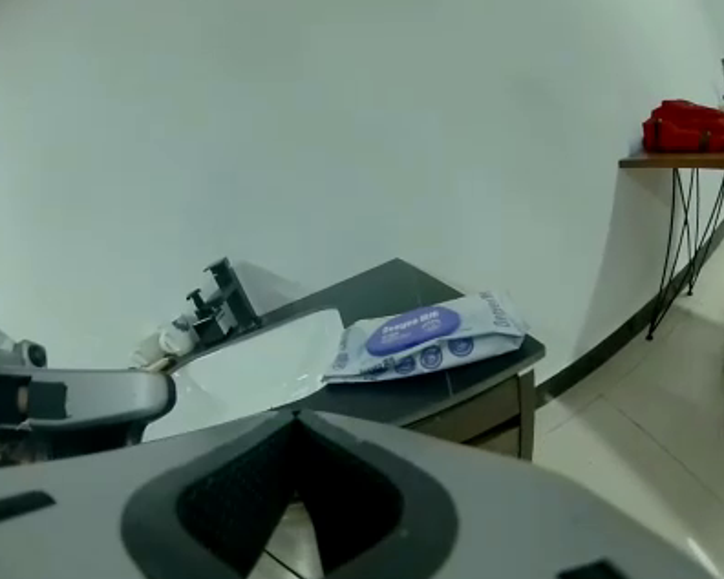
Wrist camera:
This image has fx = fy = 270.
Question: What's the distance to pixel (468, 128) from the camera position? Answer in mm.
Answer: about 658 mm

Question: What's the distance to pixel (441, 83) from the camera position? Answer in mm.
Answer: about 615 mm

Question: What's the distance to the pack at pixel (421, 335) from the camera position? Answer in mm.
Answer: about 305 mm

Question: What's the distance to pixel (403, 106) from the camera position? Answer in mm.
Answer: about 613 mm

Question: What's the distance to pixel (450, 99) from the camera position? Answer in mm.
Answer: about 630 mm

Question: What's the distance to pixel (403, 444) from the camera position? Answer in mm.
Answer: about 85 mm

